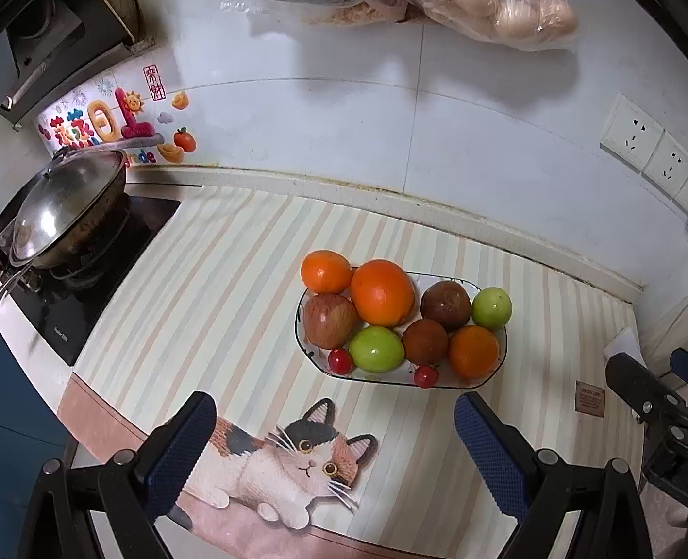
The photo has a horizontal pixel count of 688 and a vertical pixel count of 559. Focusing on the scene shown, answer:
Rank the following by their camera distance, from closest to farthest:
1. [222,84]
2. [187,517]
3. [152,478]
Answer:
[152,478] < [187,517] < [222,84]

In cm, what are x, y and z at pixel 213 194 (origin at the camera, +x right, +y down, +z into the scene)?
(-26.7, -18.1, 55.9)

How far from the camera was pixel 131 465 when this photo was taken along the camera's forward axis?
0.179 feet

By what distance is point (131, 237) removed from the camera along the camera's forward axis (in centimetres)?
49.3

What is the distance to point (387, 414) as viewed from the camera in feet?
1.055

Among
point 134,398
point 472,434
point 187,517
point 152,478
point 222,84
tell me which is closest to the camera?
point 152,478

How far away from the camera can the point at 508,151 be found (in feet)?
1.135

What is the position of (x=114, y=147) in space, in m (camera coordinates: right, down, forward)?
(-0.593, -0.367, 0.554)

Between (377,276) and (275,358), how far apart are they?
164mm

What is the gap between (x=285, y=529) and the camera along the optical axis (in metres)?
0.239

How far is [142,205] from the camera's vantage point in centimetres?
55.7

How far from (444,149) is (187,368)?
472mm

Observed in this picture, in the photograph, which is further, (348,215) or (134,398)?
(348,215)

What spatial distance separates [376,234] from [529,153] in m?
0.277

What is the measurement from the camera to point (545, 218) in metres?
0.400

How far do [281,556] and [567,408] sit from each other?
422 millimetres

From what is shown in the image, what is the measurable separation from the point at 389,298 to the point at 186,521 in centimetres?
36.9

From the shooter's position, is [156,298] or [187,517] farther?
[156,298]

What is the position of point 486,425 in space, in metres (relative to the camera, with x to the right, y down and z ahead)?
(0.048, 0.048, 0.083)

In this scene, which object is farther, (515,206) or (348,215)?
(348,215)

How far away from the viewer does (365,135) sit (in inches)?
16.25

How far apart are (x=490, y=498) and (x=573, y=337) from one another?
11.21 inches

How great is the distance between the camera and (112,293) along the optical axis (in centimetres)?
42.1
